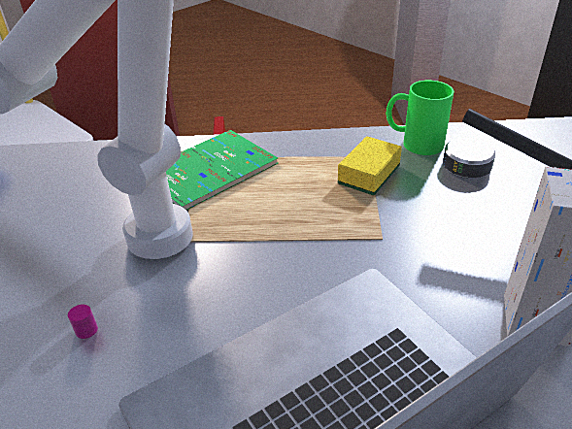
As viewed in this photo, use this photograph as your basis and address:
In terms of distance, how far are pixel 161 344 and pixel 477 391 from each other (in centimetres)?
39.2

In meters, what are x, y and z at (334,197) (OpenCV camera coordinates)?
(0.078, -0.027, 0.882)

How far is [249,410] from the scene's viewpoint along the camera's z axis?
0.579 metres

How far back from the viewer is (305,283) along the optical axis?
737 mm

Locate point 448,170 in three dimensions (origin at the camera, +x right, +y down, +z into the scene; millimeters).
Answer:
(276, -75, 928)

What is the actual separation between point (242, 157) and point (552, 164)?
1.613 feet

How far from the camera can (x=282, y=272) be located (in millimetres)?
756

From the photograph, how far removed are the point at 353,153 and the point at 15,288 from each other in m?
0.530

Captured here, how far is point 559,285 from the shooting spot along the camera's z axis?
22.99 inches

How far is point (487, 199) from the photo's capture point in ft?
2.849

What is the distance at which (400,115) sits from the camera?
112.33 inches

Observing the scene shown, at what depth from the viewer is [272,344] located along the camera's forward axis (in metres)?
0.646

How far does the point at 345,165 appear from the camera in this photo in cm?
88.3

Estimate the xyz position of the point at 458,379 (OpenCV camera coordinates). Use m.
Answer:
(0.112, 0.107, 0.349)

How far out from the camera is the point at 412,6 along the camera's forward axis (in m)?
2.518
